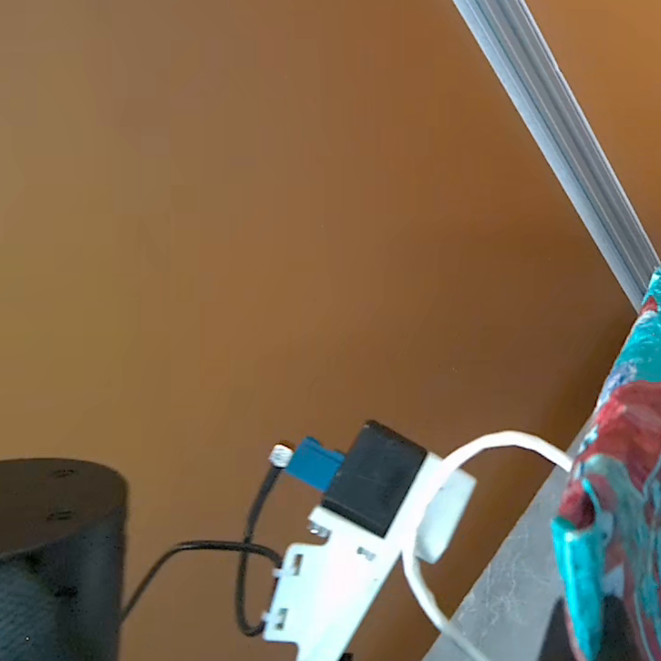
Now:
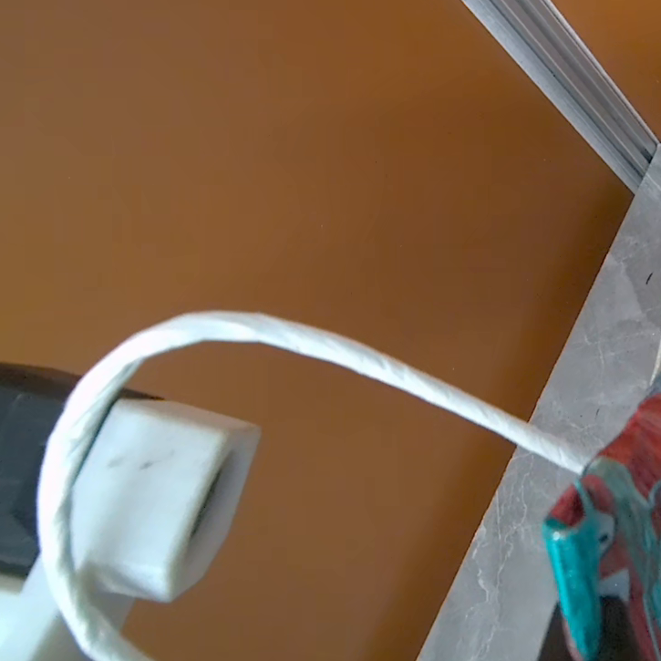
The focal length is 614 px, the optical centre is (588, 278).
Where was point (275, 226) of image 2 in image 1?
[370, 305]
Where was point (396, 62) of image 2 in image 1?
[486, 195]
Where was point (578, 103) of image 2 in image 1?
[616, 248]
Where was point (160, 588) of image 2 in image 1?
[434, 558]
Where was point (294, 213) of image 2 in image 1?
[386, 298]
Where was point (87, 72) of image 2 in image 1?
[273, 169]
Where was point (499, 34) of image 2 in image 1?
[566, 185]
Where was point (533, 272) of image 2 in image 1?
[553, 378]
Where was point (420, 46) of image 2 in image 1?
[507, 186]
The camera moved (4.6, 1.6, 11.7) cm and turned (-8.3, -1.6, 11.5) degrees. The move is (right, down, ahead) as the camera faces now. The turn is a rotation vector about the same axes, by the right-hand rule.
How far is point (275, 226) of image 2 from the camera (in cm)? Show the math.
In image 1: (370, 305)
Lens distortion: small
Corrected for the turn = (370, 305) rotated by (8.3, 1.6, -11.5) degrees = (390, 258)
Parallax in x = 390 - 275 = 115 px
Pixels from centre = 390 - 588 = -198 px
Depth = (focal length · move right - pixels from centre · move ahead) / parallax = (614 · 4.6 - (-198) · 11.7) / 115 = (2824.4 - (-2316.6)) / 115 = 5141 / 115 = 44.7 cm
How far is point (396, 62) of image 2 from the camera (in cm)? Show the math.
In image 1: (486, 195)
Lens distortion: small, but non-square pixels can throw off triangulation
Depth by eye ≈ 50.0 cm
